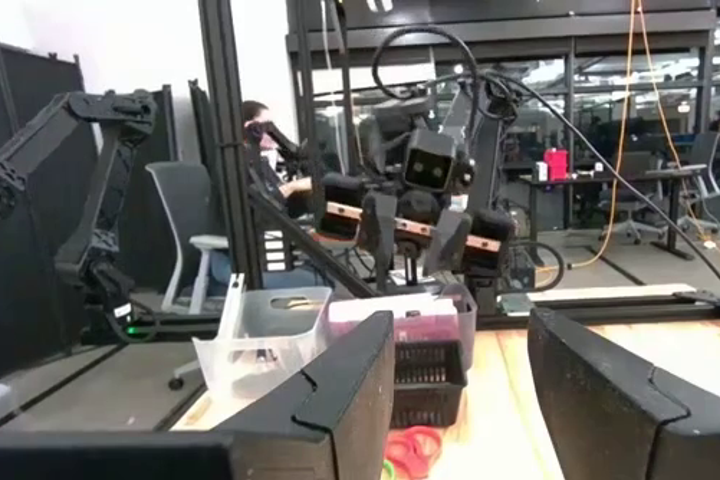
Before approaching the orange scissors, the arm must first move 2.2 cm to the left and 26.7 cm down.
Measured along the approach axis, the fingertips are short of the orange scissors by 25.4 cm.
